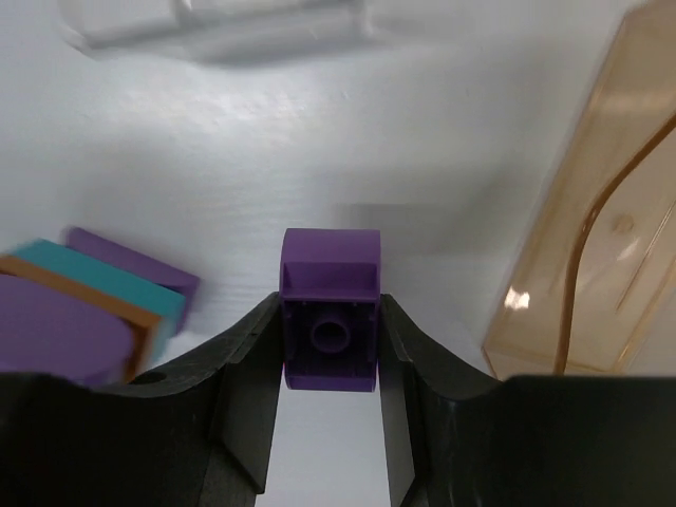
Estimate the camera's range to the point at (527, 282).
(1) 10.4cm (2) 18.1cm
(2)
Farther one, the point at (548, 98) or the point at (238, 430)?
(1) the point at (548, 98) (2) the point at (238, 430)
(1)
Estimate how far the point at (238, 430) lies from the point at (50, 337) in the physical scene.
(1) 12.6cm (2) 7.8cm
(2)
